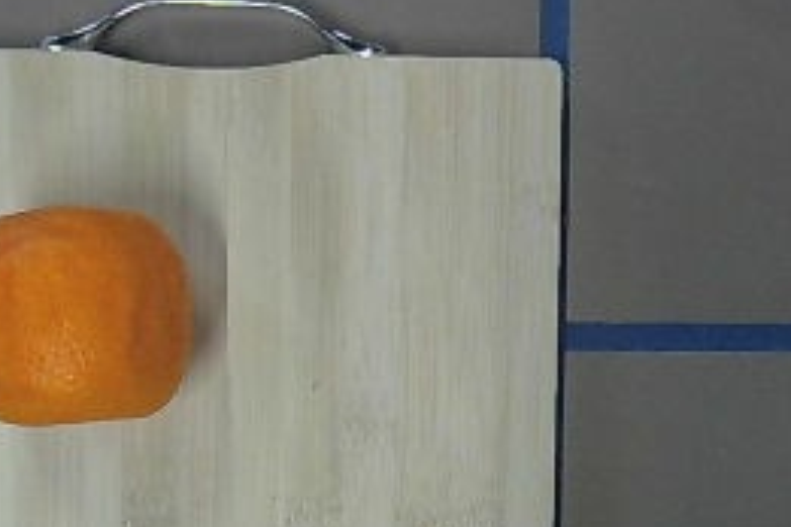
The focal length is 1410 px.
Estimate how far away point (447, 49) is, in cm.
48.7
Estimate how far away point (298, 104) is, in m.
0.480
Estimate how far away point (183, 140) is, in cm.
48.2
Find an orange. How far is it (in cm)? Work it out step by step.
Location: (68, 298)
Edge pixels: (61, 208), (80, 420)
Apparent size = sqrt((80 - 61)**2 + (420 - 208)**2) = 213 px
Real size ~ 6.4 cm
Depth = focal length * real size / apparent size = 1410 * 6.4 / 213 = 42.4 cm
